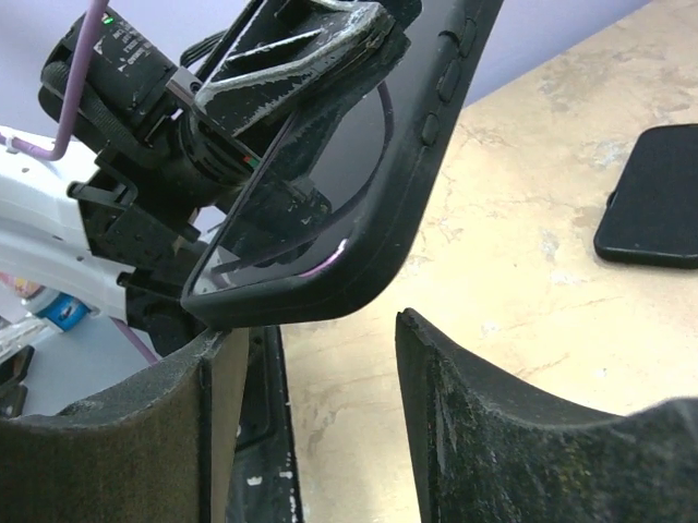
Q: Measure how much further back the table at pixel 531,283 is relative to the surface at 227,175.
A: Close to 12.6 cm.
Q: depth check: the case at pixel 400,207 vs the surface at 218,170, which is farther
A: Probably the surface at 218,170.
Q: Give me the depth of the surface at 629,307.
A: 33.3 cm.
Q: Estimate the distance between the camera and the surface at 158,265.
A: I'd say 32.3 cm.
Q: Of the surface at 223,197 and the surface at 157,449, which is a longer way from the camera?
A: The surface at 223,197, it's more distant.
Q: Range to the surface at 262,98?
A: Approximately 16.4 cm.
